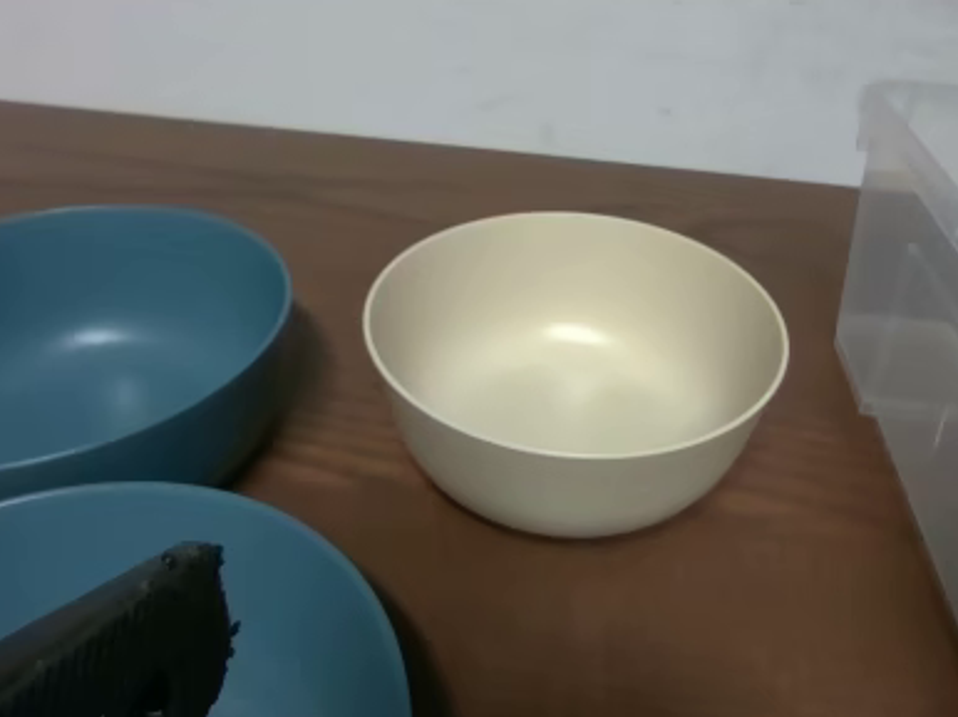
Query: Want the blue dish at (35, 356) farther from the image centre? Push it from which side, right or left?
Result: right
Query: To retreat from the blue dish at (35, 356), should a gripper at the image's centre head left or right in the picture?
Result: right
